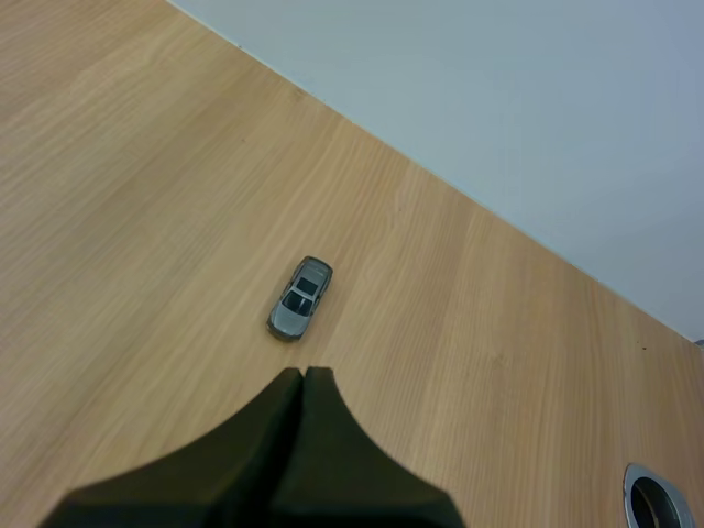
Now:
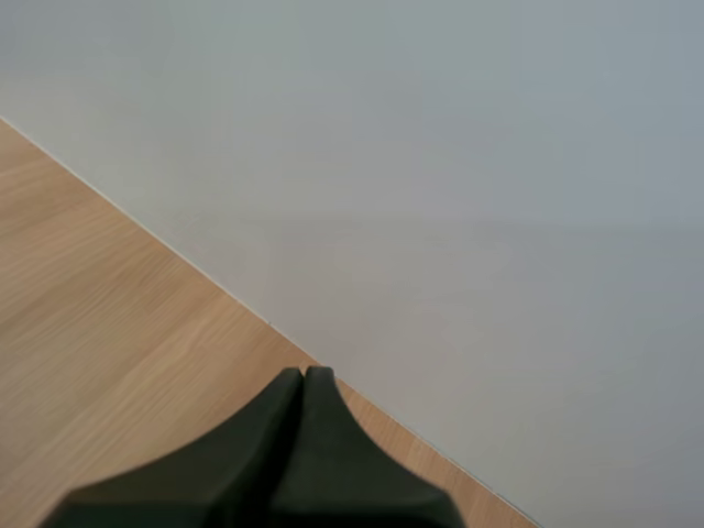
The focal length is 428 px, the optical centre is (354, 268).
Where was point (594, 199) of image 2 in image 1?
out of view
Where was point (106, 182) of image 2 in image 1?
out of view
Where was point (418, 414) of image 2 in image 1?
[415, 127]
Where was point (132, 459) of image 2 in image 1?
[108, 155]
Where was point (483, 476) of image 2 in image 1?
[482, 193]
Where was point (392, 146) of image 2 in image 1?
out of view
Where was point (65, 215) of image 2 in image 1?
out of view
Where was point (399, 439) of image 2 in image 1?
[396, 162]
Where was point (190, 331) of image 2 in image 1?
[148, 46]
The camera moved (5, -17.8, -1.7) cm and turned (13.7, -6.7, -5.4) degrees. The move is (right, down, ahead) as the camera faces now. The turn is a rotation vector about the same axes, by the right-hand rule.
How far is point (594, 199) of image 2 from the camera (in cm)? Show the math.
Same point in image 1: out of view, so can't triangulate
Estimated depth ≈ 23.8 cm
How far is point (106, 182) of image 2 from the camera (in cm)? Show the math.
Same point in image 1: out of view, so can't triangulate
Estimated depth ≈ 49.0 cm
